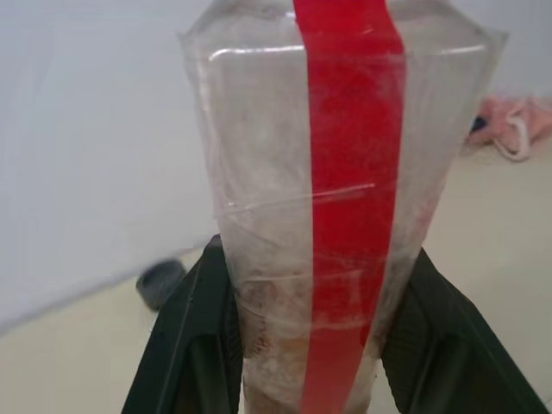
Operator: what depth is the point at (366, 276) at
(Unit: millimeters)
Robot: The depth is 61 millimeters.
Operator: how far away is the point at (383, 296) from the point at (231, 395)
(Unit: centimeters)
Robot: Just about 3.4 centimeters.
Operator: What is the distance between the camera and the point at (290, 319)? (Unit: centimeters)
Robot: Looks like 6.4 centimeters.
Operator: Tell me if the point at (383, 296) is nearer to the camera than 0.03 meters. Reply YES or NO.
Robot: NO.
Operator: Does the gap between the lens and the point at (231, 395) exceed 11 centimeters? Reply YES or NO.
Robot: NO.
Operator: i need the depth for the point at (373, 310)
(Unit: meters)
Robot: It's 0.064 meters away.
